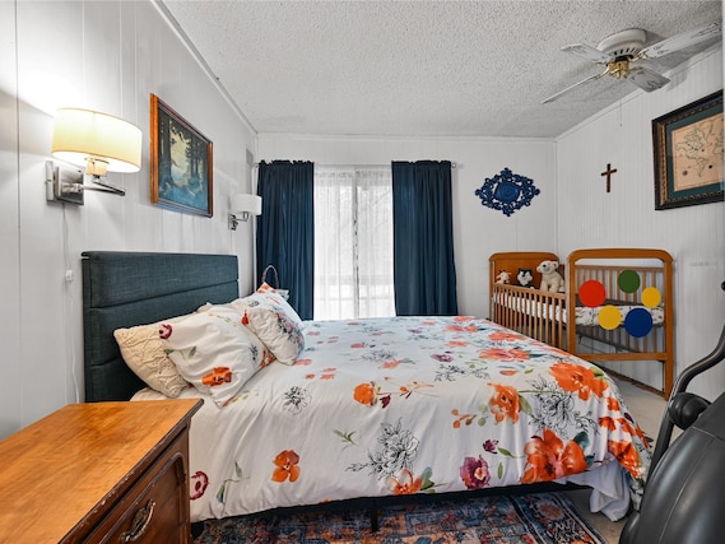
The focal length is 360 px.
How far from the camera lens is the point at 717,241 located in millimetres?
2391

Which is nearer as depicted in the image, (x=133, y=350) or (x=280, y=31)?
(x=133, y=350)

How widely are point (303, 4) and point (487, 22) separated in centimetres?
106

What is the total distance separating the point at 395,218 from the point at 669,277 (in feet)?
7.92

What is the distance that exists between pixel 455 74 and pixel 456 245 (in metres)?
1.88

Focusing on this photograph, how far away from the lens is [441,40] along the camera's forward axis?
89.4 inches

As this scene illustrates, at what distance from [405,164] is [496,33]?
1.81 meters

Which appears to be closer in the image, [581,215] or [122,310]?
[122,310]

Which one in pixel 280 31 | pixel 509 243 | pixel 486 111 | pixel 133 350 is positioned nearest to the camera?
pixel 133 350

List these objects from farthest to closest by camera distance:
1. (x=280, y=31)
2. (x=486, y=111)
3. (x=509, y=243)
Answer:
(x=509, y=243) > (x=486, y=111) > (x=280, y=31)

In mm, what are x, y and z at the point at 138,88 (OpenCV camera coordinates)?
(-1064, -872, 1739)

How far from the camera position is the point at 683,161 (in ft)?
8.55

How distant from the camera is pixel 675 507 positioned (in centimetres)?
54

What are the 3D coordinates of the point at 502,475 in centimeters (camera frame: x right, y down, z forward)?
(58, 83, 147)

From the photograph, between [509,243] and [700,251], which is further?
[509,243]

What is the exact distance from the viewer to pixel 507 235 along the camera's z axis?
4138 mm

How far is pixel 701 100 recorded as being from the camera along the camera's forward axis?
2.44 metres

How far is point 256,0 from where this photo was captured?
6.35 feet

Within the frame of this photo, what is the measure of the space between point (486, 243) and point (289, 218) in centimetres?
223

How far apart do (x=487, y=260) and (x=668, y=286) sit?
173 cm

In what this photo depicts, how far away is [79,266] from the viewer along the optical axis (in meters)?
1.35

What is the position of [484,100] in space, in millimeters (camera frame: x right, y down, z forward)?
(1072, -1502, 3133)

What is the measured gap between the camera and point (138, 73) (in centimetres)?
174
